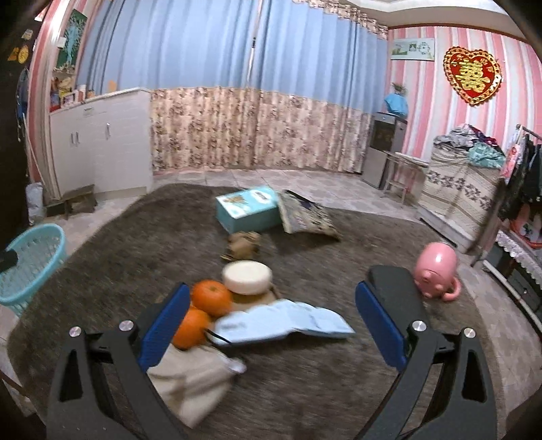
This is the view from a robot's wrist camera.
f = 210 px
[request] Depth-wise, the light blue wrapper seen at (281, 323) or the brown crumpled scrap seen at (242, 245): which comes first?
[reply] The light blue wrapper.
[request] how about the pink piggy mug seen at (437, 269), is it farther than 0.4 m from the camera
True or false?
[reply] False.
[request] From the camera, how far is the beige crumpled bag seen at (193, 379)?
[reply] 0.125 m.
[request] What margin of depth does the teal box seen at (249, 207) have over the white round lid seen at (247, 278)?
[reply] 0.101 m.
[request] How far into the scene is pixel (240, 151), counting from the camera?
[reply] 2.267 m.
